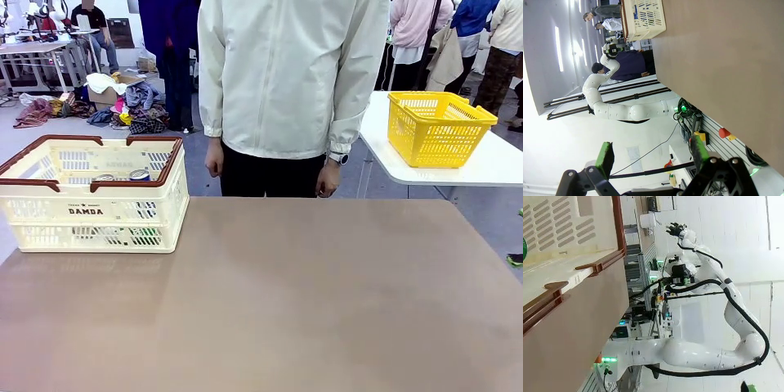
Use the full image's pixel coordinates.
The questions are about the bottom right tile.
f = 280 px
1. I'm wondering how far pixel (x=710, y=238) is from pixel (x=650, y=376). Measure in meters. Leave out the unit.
2.60
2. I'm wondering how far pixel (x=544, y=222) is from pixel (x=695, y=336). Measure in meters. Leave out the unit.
2.76
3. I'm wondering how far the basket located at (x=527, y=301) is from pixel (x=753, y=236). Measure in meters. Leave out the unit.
4.47
